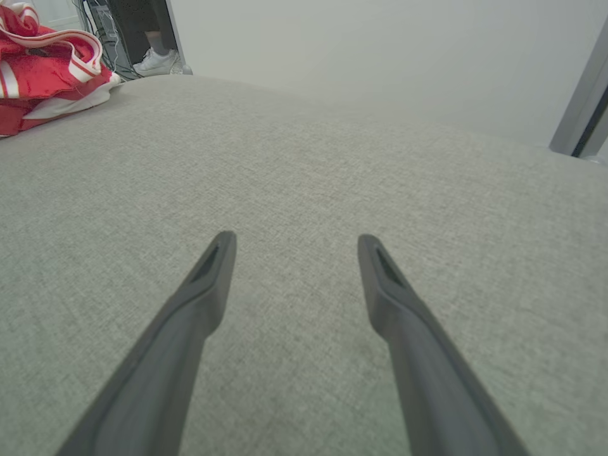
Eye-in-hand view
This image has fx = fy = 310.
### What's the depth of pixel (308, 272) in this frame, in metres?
About 0.145 m

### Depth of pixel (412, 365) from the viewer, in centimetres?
About 6.7 cm

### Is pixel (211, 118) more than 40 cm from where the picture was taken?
No

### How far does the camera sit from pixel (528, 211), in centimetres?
About 17.6 cm

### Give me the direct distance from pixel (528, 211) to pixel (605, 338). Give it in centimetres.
About 8.1 cm

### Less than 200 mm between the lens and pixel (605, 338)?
Yes

